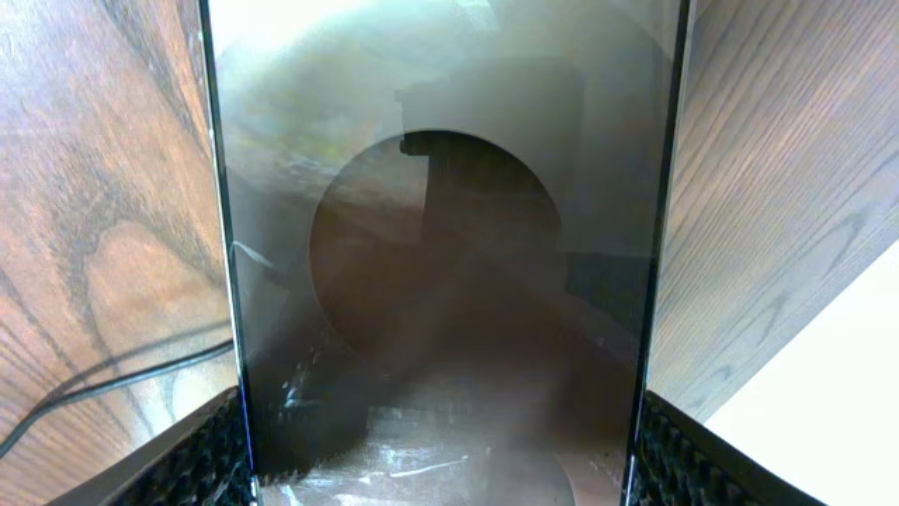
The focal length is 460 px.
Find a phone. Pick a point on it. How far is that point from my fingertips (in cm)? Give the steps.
Where the fingertips would meet: pixel (448, 415), depth ≈ 9.5 cm
Phone: pixel (444, 128), depth ≈ 8.2 cm
Forward = object depth − fingertip depth = 8.2 − 9.5 = -1.3 cm
Right of the fingertips ≈ -0.1 cm
Down from the fingertips ≈ -5.6 cm
Straight-line distance = √(forward² + right² + down²) = √((-1.3)² + (-0.1)² + (-5.6)²) = 5.7 cm
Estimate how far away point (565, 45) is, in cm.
7.6
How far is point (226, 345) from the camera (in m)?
0.239
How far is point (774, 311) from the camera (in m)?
0.453
